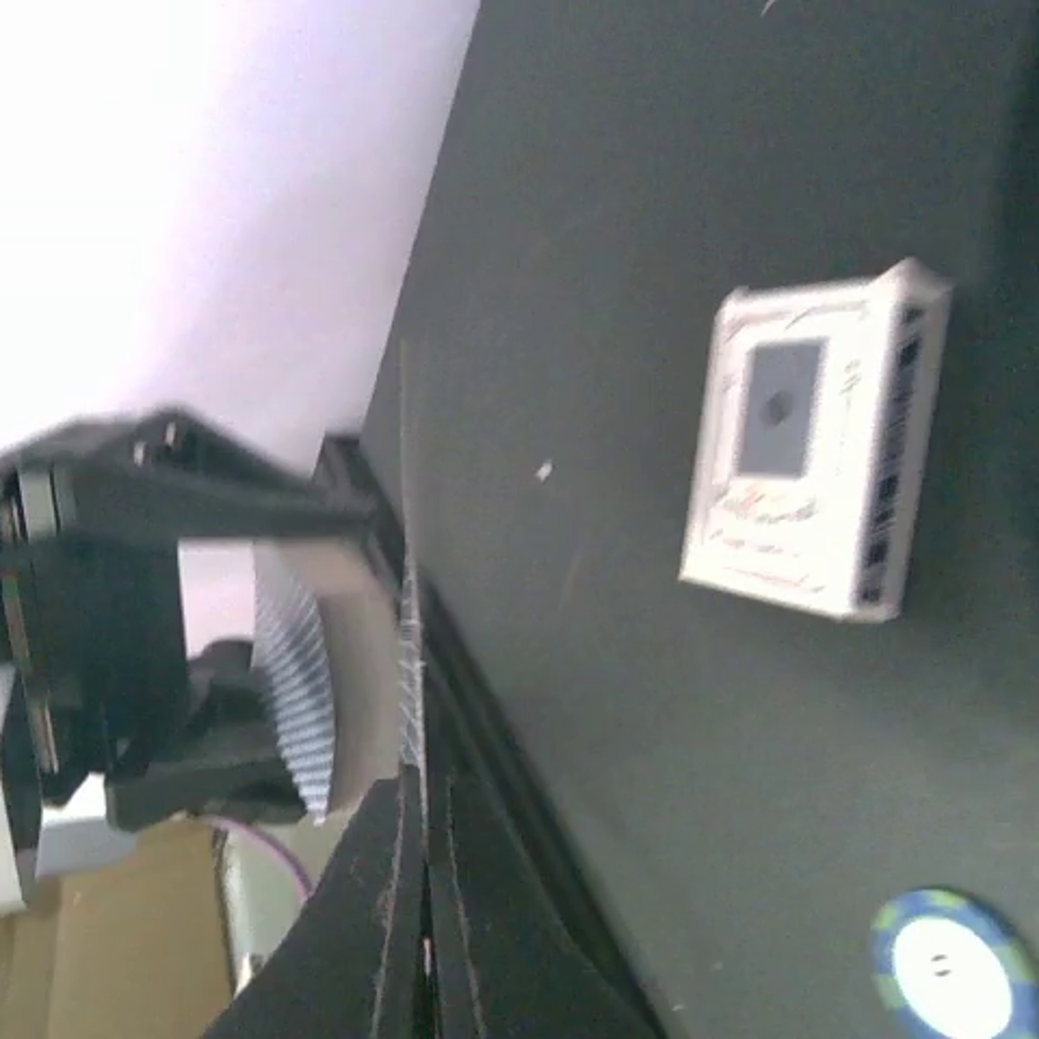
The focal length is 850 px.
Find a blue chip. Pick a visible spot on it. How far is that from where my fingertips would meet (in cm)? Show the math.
Where the fingertips would meet: at (427, 817), depth: about 9.6 cm
Blue chip: at (953, 972), depth: about 20.2 cm
Ahead = object depth - fingertip depth = 20.2 - 9.6 = 10.6 cm
Right of the fingertips: about 13.0 cm
Down from the fingertips: about 7.6 cm
Total distance = sqrt(ahead^2 + right^2 + down^2) = sqrt(10.6^2 + 13.0^2 + 7.6^2) = 18.4 cm
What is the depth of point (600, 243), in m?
0.37
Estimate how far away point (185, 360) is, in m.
0.66
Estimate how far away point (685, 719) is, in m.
0.30
